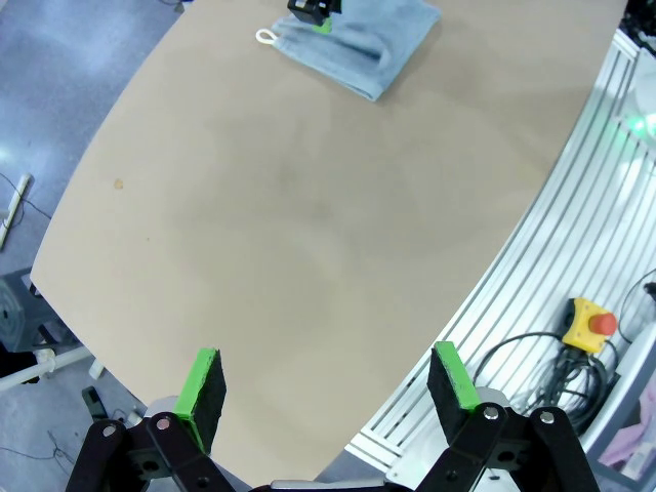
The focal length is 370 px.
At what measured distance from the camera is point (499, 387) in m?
0.579

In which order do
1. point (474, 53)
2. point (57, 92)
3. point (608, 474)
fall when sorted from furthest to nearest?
point (57, 92)
point (608, 474)
point (474, 53)

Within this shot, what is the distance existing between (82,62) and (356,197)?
1899 millimetres

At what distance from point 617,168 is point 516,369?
43.4 centimetres

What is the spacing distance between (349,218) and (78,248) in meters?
0.434

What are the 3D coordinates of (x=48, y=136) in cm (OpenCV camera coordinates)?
(-145.8, -60.7, 149.2)

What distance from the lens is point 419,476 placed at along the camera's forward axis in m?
0.582

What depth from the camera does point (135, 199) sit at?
0.496 meters

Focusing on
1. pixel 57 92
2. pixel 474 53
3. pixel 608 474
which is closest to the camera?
pixel 474 53

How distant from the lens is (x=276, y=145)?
0.473 m

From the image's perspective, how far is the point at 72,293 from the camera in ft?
1.682

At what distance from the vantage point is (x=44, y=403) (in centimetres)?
154.4

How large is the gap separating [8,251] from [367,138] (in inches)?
84.57

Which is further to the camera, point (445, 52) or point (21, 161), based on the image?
point (21, 161)

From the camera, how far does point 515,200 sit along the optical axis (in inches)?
17.40

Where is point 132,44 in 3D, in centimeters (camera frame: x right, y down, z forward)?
(-93.9, -100.7, 142.8)

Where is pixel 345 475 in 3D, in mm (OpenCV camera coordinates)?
(81, 950, 1395)

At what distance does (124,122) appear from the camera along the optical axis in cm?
49.8

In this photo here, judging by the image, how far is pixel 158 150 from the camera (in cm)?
49.1

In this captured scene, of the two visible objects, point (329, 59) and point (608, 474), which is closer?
point (329, 59)

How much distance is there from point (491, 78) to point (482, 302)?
0.356 m

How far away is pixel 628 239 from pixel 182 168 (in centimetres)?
79.3

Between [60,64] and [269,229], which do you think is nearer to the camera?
[269,229]
